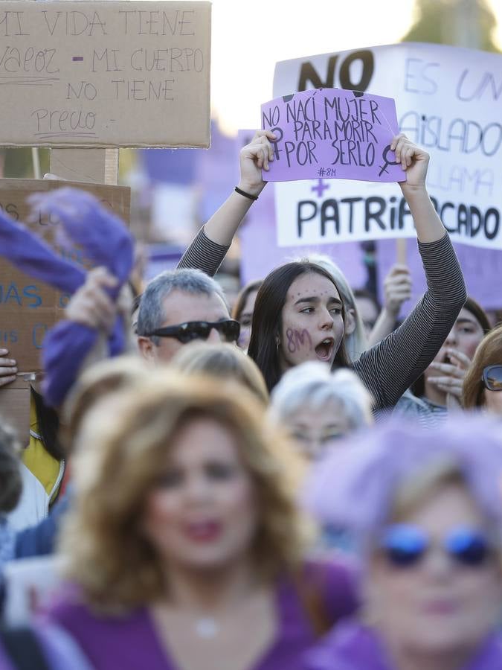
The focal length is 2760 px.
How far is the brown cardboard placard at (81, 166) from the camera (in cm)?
995.3
